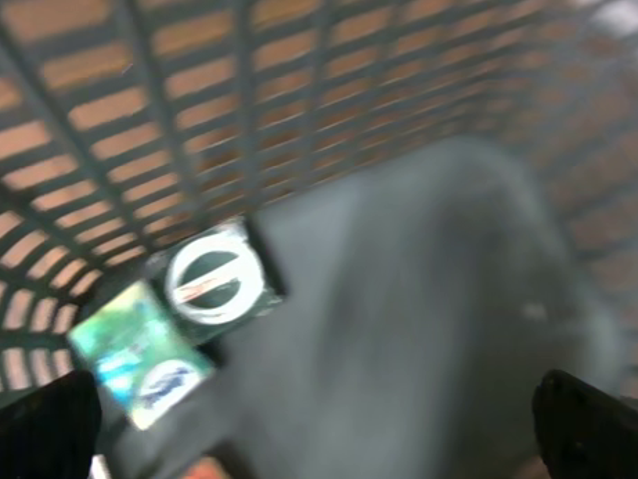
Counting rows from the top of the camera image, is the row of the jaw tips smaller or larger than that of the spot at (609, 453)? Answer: smaller
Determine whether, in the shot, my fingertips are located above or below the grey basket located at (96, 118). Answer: below
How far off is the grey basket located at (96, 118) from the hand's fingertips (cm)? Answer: 13.4
